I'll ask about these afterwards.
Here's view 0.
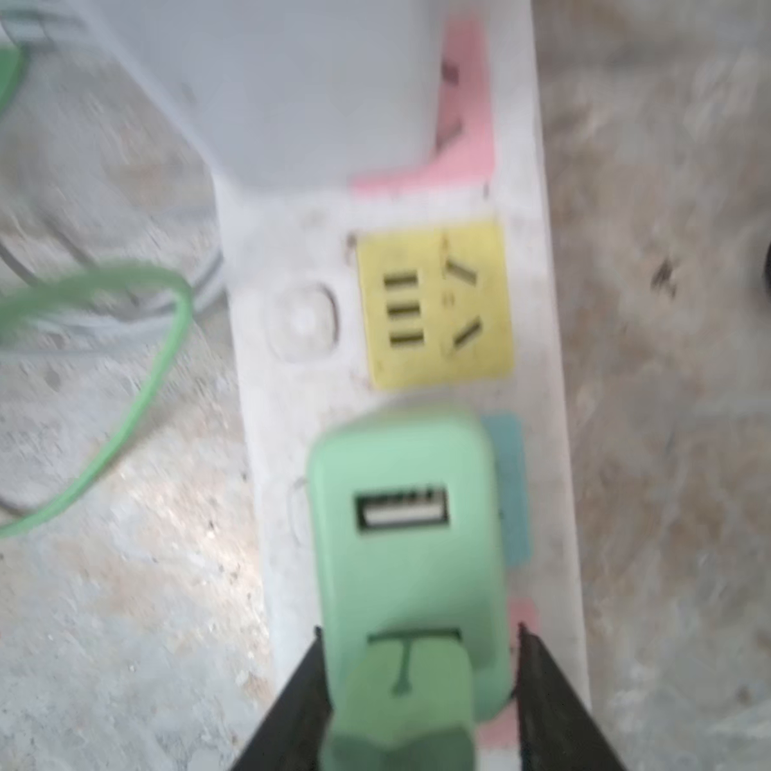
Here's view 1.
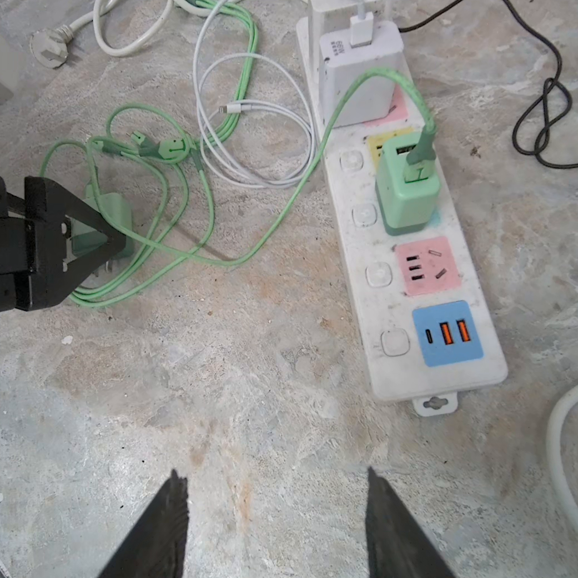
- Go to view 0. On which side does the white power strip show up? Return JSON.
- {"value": "left"}
